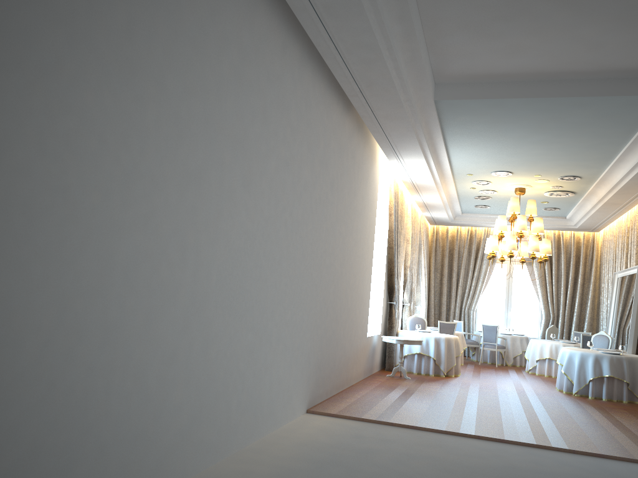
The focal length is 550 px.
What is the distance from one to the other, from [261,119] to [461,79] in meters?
3.65

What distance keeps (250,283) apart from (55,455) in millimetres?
2472

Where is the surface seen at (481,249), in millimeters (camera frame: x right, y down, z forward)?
(5112, 342, 17337)

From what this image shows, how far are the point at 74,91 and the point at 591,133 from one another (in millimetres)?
8023

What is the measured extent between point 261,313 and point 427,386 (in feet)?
18.2

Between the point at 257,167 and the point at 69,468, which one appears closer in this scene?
the point at 69,468

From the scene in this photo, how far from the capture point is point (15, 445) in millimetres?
2616

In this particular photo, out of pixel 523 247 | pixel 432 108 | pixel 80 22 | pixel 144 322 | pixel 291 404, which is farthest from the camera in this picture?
pixel 523 247

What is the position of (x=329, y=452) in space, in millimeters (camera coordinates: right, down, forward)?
(98, 2031, 5244)

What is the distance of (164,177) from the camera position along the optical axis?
368 cm

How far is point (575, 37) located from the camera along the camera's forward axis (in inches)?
244

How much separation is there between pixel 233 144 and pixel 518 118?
17.3 feet

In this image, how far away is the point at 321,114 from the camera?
6898 mm

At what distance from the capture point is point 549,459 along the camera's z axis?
569 centimetres

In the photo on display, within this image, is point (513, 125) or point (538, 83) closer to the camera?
point (538, 83)

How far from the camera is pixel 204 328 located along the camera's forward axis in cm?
431

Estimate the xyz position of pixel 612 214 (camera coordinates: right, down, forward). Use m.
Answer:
(7.20, -0.60, 13.55)

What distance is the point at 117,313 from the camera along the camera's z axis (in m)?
3.29

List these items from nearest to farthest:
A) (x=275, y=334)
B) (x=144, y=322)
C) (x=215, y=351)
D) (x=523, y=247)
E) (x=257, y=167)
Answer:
(x=144, y=322), (x=215, y=351), (x=257, y=167), (x=275, y=334), (x=523, y=247)

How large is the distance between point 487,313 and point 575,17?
19.2 metres

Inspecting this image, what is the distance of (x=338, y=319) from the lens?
8228 millimetres

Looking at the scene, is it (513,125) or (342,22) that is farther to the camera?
(513,125)

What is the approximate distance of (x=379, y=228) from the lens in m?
11.9
